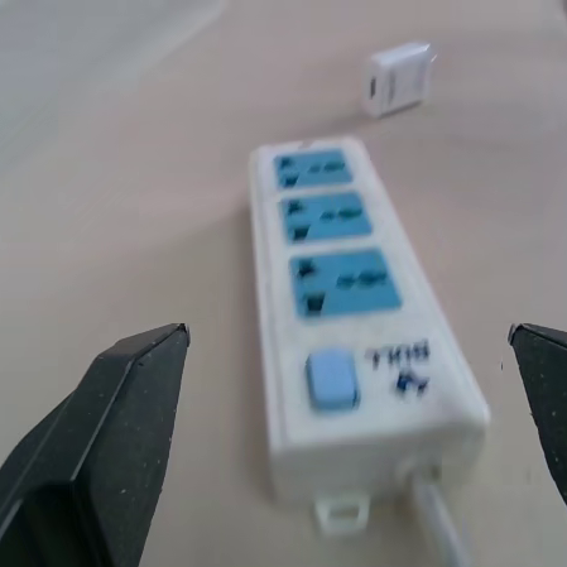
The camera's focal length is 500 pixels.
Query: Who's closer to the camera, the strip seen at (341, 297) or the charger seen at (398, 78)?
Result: the strip
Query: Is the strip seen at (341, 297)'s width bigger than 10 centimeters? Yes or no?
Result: no
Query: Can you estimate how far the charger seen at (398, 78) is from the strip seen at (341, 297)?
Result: about 198 millimeters
